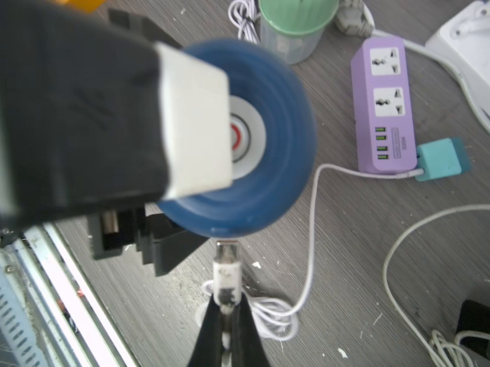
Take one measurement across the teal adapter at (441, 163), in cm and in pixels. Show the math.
Physical size ≈ 4.1 cm
Edge pixels: (437, 140), (444, 177)
Size in pixels = √((444 − 437)² + (177 − 140)²) = 38 px
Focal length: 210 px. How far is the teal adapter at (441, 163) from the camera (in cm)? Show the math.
Distance = focal length × physical size / size in pixels = 210 × 4.1 / 38 = 22.7 cm
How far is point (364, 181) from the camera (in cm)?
26.5
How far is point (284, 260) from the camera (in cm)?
26.2
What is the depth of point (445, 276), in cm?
24.3
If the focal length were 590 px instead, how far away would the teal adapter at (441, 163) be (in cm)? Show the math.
Distance = focal length × physical size / size in pixels = 590 × 4.1 / 38 = 63.7 cm
